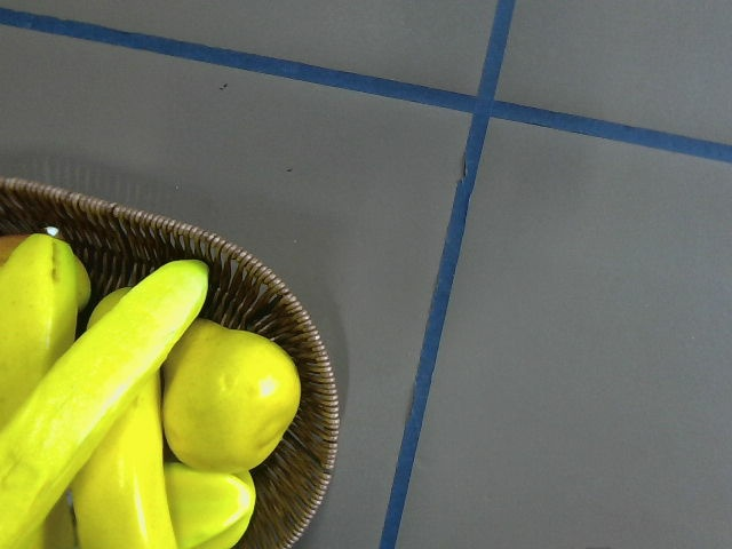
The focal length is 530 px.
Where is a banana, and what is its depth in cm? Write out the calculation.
Pixel: (72, 408)
Edges: (52, 367), (118, 418)
Span in the image = √((118 - 52)² + (418 - 367)²) = 83 px
Real span ≈ 3.7 cm
Distance from the camera = focal length · real span / span in the image = 530 · 3.7 / 83 = 23.6 cm
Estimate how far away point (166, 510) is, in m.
0.264
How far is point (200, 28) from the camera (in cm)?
32.5
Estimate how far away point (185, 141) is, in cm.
33.3
